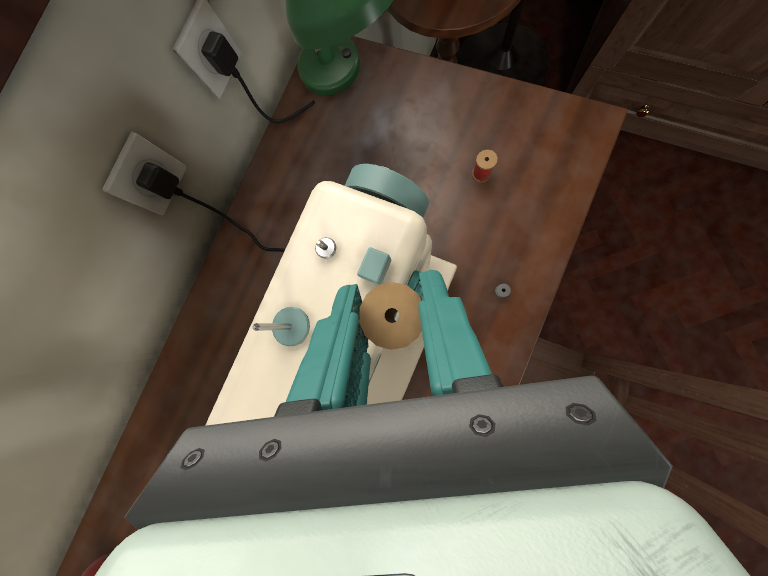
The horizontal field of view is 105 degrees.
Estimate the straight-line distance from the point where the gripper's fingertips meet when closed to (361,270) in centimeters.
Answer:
7.4

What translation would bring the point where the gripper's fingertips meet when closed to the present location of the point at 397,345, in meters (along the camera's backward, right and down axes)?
(0.020, 0.001, 0.019)

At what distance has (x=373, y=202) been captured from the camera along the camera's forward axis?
24.7cm

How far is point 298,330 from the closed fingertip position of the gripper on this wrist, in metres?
0.114

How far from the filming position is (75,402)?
442 mm

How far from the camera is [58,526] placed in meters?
0.497

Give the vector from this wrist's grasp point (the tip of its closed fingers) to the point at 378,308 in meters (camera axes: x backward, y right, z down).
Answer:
(0.017, -0.007, 0.003)

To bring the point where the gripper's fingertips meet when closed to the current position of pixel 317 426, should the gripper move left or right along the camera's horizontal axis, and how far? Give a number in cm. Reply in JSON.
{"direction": "left", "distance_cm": 1.9}

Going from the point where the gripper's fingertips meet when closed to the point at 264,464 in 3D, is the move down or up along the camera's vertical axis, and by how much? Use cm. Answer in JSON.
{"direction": "down", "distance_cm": 2.8}

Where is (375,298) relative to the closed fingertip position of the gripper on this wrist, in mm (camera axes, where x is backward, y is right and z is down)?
(16, -9, -2)

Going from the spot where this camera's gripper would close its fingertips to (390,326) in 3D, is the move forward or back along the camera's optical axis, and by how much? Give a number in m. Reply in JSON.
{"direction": "back", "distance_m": 0.018}

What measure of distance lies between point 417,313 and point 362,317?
0.025 metres

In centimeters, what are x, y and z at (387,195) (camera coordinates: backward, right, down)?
(-25.5, 0.3, -8.0)

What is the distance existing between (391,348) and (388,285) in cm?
2.9

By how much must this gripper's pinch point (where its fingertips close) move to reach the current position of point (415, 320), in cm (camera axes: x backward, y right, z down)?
(2.0, 1.0, 0.8)

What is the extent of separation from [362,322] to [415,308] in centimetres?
2.5

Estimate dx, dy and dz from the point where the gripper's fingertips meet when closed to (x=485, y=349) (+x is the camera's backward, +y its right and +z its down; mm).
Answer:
(-303, 152, 88)

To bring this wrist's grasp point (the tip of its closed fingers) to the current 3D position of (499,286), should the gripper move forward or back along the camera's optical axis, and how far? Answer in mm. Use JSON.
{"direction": "forward", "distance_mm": 301}

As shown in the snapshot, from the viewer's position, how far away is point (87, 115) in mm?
329

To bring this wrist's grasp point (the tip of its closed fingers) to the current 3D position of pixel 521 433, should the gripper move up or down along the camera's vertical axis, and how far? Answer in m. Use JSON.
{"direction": "down", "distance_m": 0.019}
